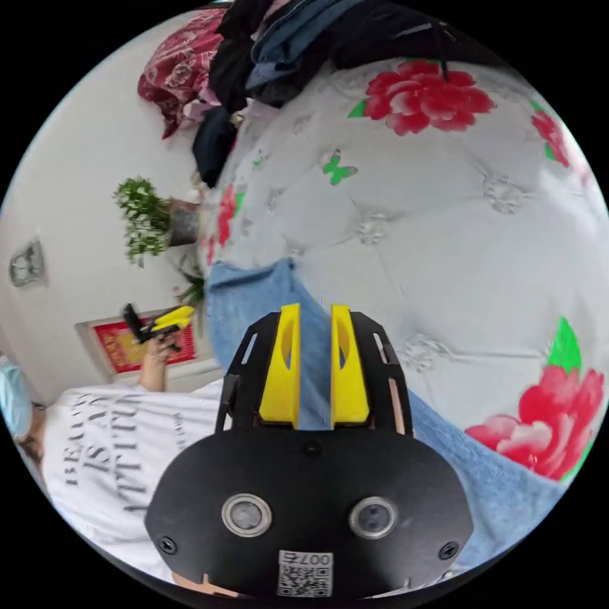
am i right that pixel (304, 218) is further from camera than pixel (193, 295) Answer: no
What's the z-distance of pixel (375, 233) from the camera in millimetres? Leave out the unit. Answer: 147
How much further from the lens than pixel (342, 196) is pixel (300, 237) in millimetres? Leave out the unit. Answer: 58
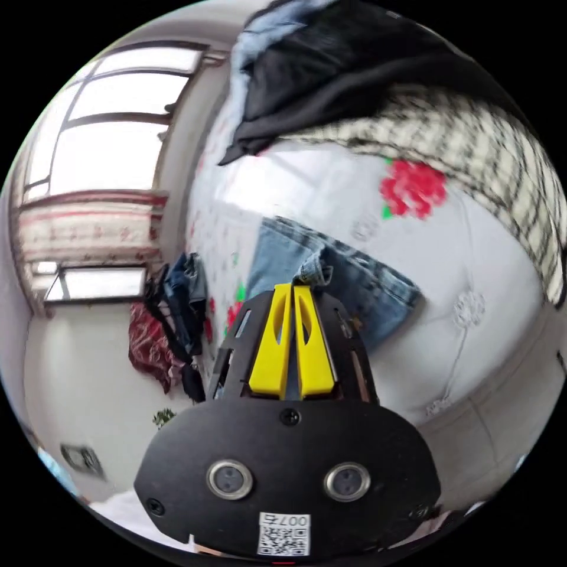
am i right that pixel (358, 185) is further from camera than pixel (156, 209) Answer: no
What's the z-distance of pixel (172, 199) from the camera in millimetres? Leave out the unit. Answer: 1168
How much further from the lens than pixel (391, 163) is pixel (334, 211) in millimetres? Leave out the unit. Answer: 63
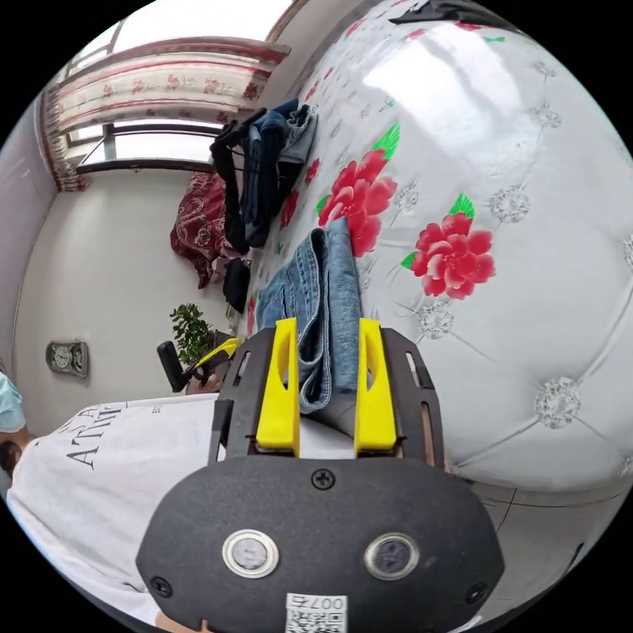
am i right that pixel (207, 242) is further from camera than pixel (375, 202) Answer: yes
What's the z-distance of pixel (347, 232) from the camera in millimetres? Leave out the unit. Answer: 243
How much further from the lens than pixel (245, 421) is pixel (220, 193) in millimetres? Leave out the unit. Answer: 1100
